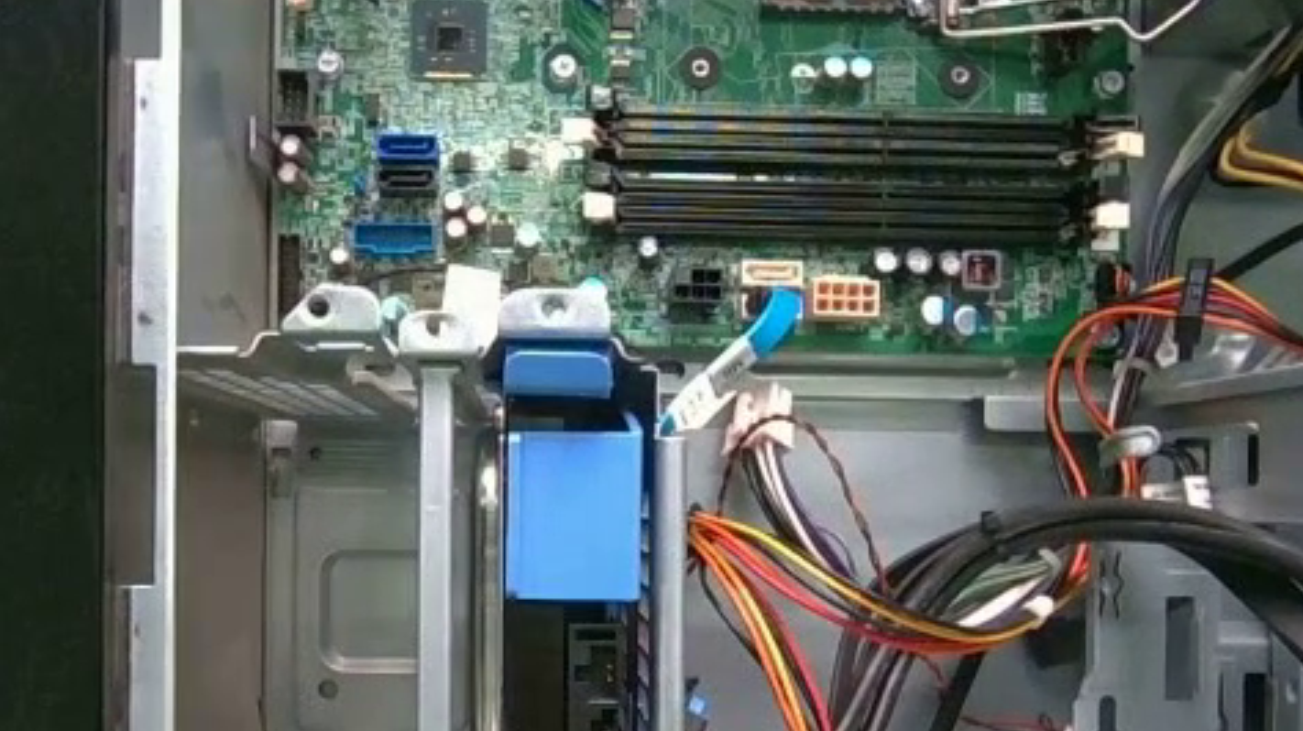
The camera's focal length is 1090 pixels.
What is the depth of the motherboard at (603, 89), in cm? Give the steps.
True span ≈ 24.2 cm
Edge pixels: (279, 87), (1128, 94)
Span in the image = √((1128 − 279)² + (94 − 87)²) = 849 px
Distance = focal length × true span ÷ span in the image = 1090 × 24.2 ÷ 849 = 31.1 cm
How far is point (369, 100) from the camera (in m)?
0.304
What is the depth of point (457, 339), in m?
0.167
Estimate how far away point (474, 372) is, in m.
0.173
